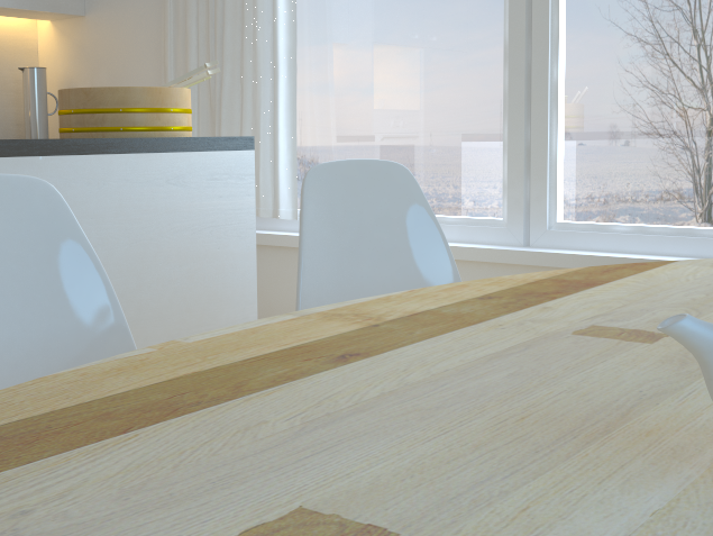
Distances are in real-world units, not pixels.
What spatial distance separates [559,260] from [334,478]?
2.85 m

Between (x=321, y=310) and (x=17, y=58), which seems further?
(x=17, y=58)

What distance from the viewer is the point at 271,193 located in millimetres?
4078

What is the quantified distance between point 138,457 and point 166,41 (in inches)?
153

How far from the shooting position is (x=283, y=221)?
4238 millimetres

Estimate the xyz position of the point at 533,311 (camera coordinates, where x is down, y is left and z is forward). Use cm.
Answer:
(5, -22, 125)

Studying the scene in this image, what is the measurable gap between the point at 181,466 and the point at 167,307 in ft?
6.53

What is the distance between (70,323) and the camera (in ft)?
4.73

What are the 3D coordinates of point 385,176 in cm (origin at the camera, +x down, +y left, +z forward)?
(-18, -6, 200)

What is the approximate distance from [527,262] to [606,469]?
9.33 feet

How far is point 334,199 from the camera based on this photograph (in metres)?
1.93

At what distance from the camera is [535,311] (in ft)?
4.10

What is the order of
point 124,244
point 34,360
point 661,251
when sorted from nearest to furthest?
point 34,360, point 124,244, point 661,251

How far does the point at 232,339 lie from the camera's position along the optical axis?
1081 mm

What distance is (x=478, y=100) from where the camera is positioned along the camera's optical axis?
3.67 meters

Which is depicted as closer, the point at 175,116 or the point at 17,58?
the point at 175,116

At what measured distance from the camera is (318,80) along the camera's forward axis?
4.09 m

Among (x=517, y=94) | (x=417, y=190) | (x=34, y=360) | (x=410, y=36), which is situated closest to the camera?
(x=34, y=360)

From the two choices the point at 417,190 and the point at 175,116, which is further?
the point at 175,116

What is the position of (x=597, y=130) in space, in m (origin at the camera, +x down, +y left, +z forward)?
(-0.47, -0.82, 3.42)

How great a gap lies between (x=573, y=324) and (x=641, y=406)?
0.35 m

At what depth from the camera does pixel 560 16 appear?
345 centimetres

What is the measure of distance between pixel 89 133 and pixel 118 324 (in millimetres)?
1282
